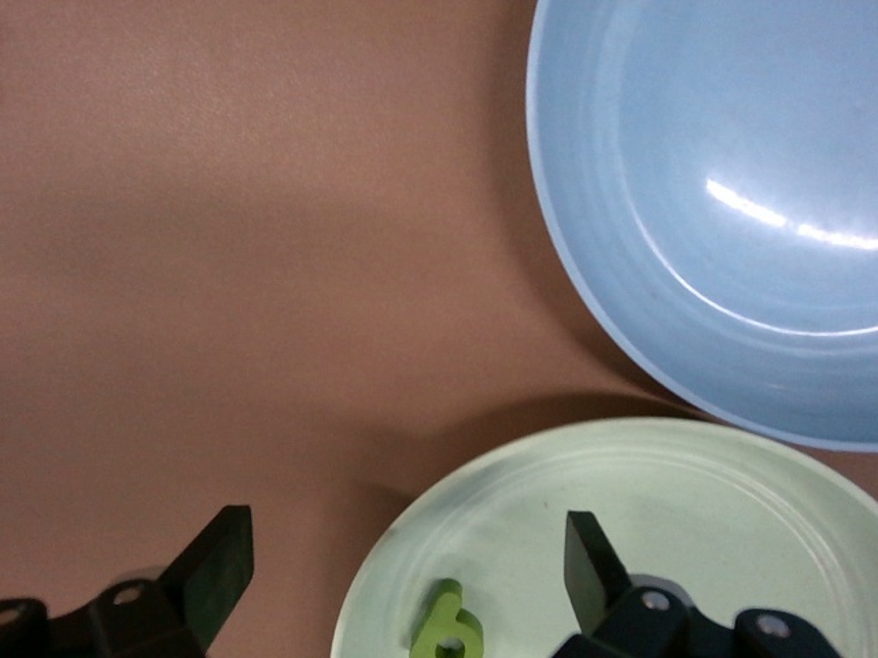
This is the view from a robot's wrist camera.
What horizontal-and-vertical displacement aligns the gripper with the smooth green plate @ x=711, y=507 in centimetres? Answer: 10.1 cm right, 0.3 cm up
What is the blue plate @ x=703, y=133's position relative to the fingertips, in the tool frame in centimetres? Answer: 8.9 cm right, 12.3 cm up, 0.7 cm forward
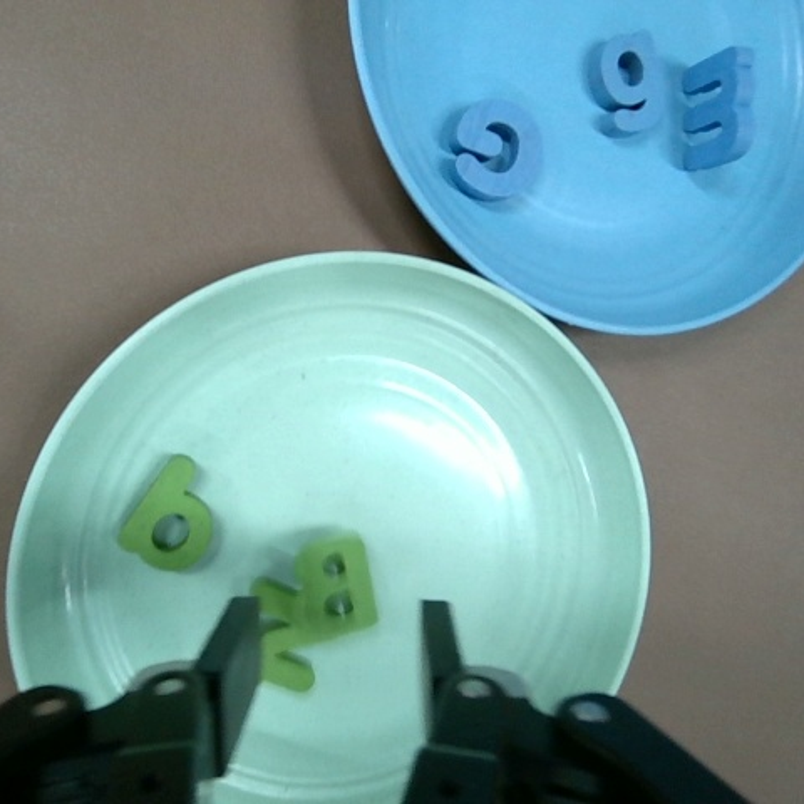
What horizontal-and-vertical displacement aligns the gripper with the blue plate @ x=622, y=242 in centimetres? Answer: 9.8 cm right, 11.6 cm up
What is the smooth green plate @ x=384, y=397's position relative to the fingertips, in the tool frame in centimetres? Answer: 1.2 cm right, 6.1 cm up, 5.7 cm forward
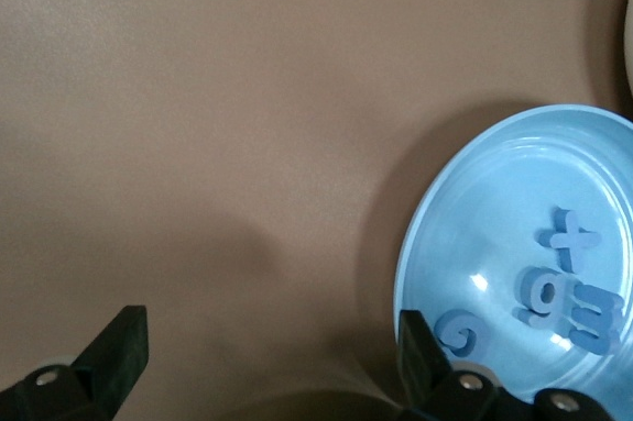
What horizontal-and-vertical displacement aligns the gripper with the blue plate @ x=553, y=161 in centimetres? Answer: 15.6 cm right, 5.9 cm up
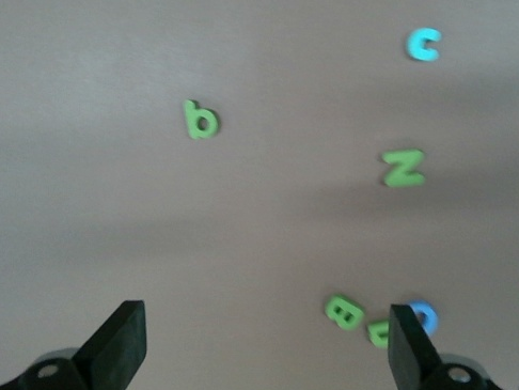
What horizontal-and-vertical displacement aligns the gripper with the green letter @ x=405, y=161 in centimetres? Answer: 10.4 cm right, 5.0 cm up
